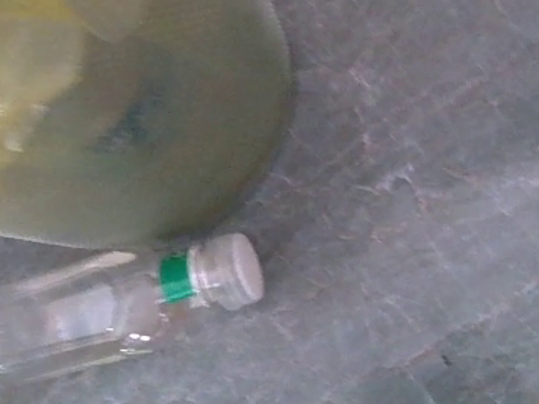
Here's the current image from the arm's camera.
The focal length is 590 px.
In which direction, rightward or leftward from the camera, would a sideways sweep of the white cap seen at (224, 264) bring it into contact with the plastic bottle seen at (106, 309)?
leftward
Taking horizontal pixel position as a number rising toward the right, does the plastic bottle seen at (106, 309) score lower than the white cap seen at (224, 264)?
yes
